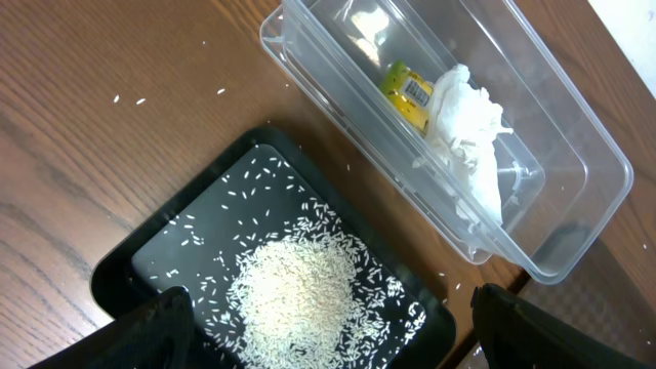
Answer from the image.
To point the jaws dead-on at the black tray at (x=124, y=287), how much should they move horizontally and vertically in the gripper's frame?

Left: 16.9 cm / down: 12.3 cm

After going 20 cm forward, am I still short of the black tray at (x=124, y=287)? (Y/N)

N

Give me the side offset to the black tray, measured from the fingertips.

Left: 16.9 cm

